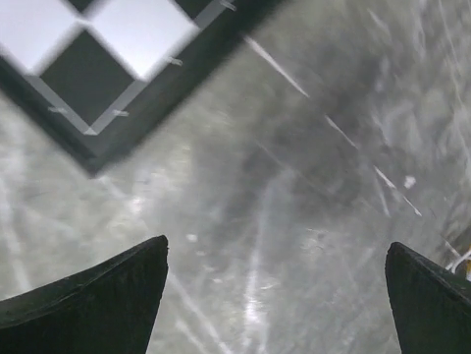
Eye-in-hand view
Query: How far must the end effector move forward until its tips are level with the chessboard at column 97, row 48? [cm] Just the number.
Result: 8.4
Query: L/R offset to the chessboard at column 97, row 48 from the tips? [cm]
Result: 8.4 left
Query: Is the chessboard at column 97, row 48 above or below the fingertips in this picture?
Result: above
